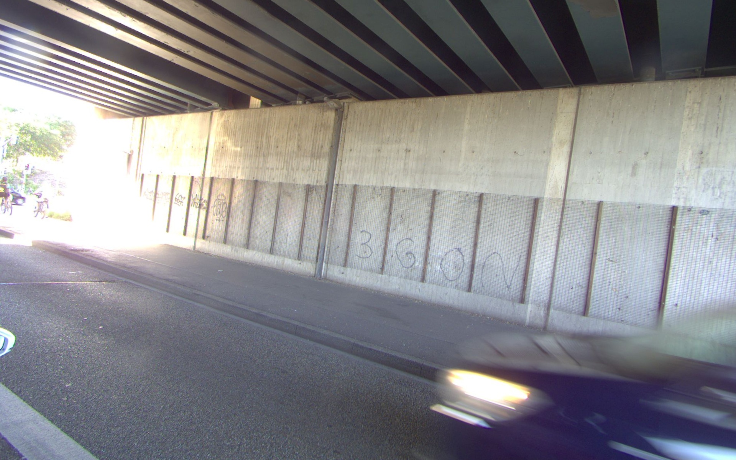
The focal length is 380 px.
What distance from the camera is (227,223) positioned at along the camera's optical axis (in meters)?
11.9

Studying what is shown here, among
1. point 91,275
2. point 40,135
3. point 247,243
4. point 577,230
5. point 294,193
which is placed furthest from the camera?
point 40,135

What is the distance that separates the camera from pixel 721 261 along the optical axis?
591 centimetres

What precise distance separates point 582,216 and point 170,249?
469 inches

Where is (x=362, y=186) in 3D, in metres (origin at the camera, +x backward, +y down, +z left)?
(-9.41, -1.30, 0.18)

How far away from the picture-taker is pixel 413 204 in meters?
8.66

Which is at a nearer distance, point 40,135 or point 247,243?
point 247,243

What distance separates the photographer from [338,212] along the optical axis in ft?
31.9

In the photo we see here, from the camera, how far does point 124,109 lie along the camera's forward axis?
16.3 metres

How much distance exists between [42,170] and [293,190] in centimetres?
6570

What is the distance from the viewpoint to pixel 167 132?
45.9 feet

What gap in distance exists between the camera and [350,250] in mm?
9488

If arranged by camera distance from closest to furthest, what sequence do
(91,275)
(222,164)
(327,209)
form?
(91,275)
(327,209)
(222,164)

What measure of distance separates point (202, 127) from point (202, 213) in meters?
2.85

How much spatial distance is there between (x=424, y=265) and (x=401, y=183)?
1.93 meters

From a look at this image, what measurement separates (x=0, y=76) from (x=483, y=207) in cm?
1811

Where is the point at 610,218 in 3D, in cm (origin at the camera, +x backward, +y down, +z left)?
(-669, -37, -426)

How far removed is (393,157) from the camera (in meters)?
9.01

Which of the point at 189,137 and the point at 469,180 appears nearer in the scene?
the point at 469,180

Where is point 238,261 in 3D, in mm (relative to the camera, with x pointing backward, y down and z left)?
(-11507, 617, 4001)

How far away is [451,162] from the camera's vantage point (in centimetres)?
827

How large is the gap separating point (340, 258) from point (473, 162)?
12.9ft

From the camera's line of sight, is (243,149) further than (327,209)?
Yes
